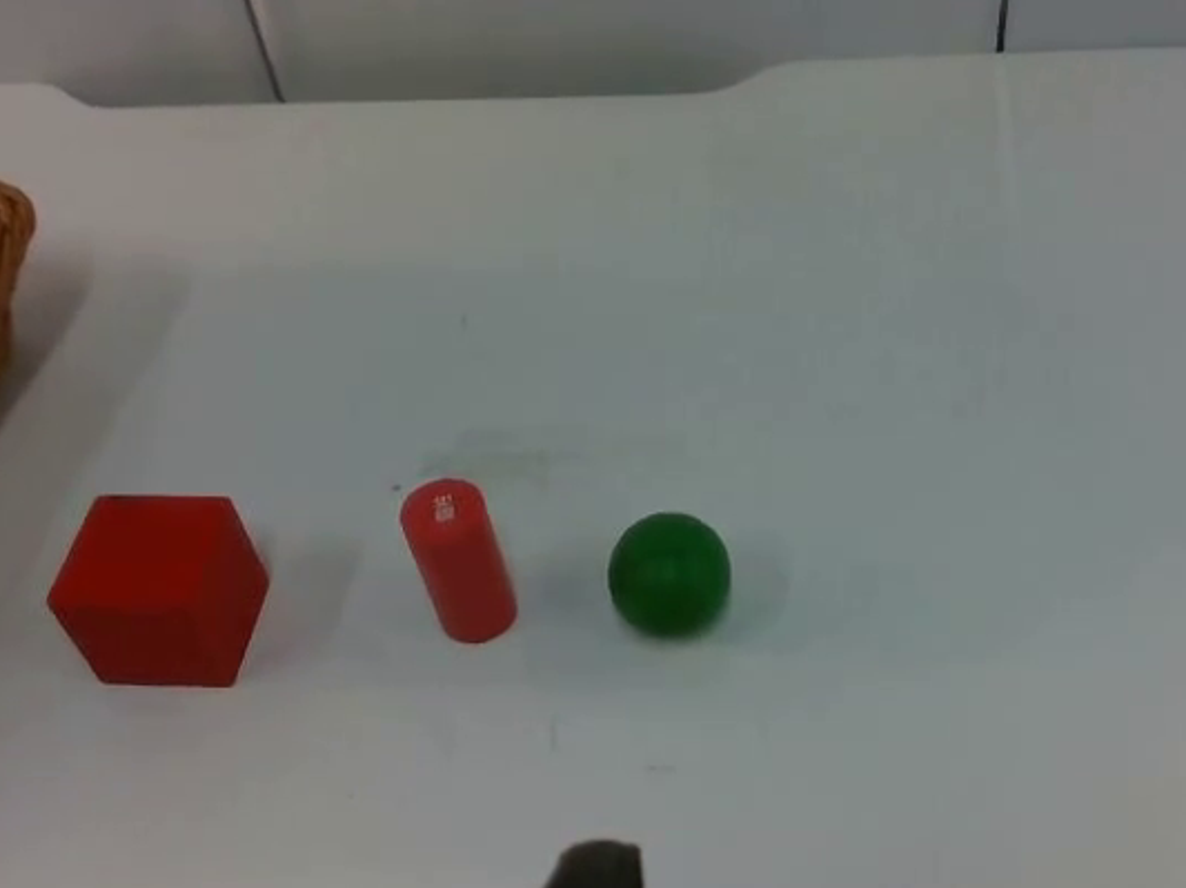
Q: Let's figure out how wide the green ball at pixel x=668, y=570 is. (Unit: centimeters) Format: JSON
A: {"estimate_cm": 4.2}
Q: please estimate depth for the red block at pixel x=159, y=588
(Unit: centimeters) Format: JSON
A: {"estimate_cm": 45.2}
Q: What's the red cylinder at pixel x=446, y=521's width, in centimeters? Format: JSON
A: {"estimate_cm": 2.7}
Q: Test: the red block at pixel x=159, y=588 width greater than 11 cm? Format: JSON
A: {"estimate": false}
